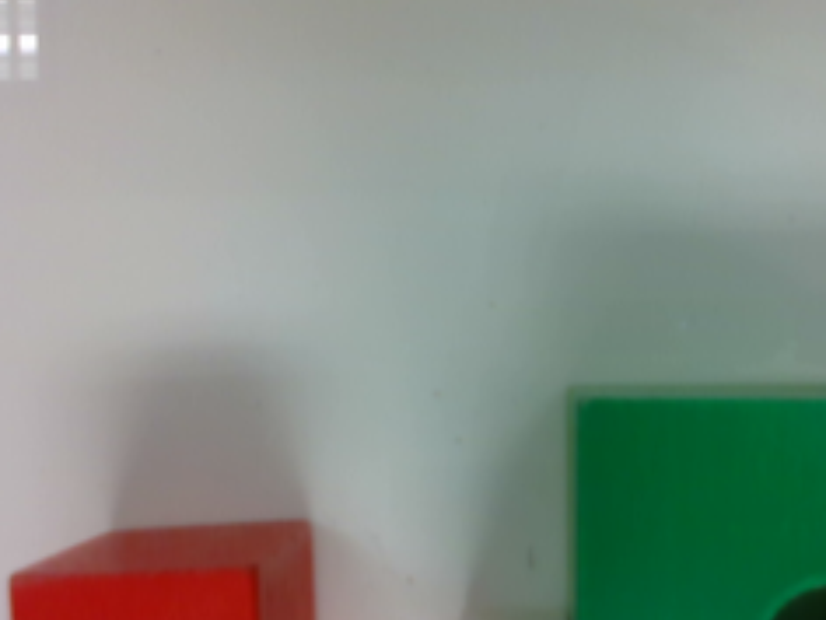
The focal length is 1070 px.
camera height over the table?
14.9 centimetres.

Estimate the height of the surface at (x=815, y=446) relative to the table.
3.4 centimetres.

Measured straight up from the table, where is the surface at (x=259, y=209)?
0.0 centimetres.

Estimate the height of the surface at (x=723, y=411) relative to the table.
3.3 centimetres.

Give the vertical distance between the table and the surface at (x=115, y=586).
2.9 centimetres.

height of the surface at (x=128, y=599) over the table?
2.9 centimetres.

